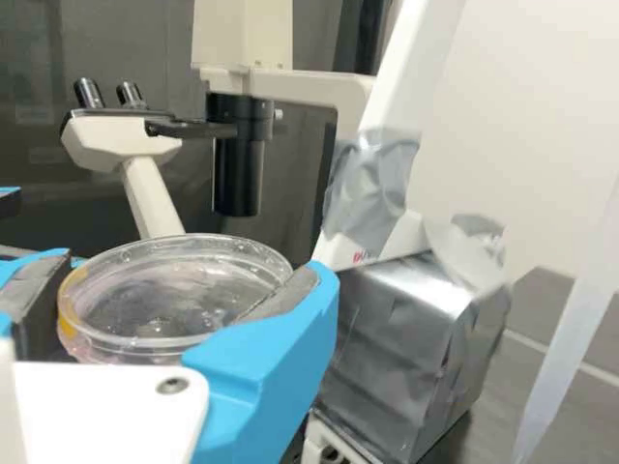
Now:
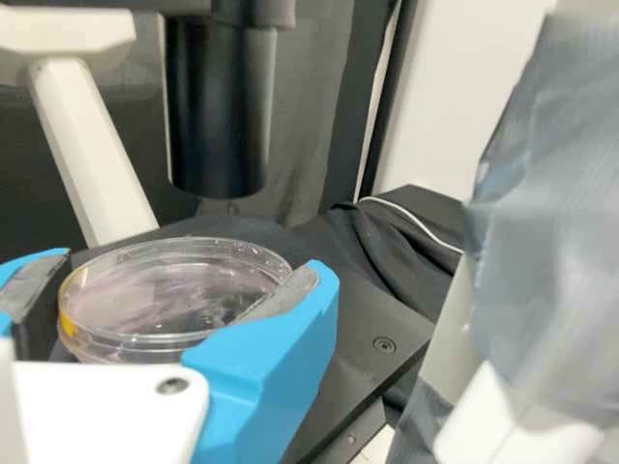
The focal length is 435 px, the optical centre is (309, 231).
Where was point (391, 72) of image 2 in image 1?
hidden
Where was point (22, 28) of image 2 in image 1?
[122, 141]
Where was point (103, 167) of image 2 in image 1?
[164, 217]
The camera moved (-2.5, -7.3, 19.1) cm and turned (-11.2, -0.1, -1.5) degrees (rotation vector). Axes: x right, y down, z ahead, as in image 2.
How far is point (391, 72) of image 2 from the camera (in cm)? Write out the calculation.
In image 1: hidden, so can't triangulate
Depth ~ 79.9 cm
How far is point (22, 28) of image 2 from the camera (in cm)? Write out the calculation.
In image 1: (122, 141)
Lens distortion: small
Corrected for the turn = (122, 141) rotated by (11.2, 0.1, 1.5) degrees = (115, 42)
Disparity in x = 115 - 22 = 93 px
Pixels from centre = 115 - 309 = -194 px
Depth = (focal length * move right - pixels from centre * move ahead) / disparity = (435 * (-2.5) - (-194) * 19.1) / 93 = (-1087.5 - (-3705.4)) / 93 = 2617.9 / 93 = 28.1 cm
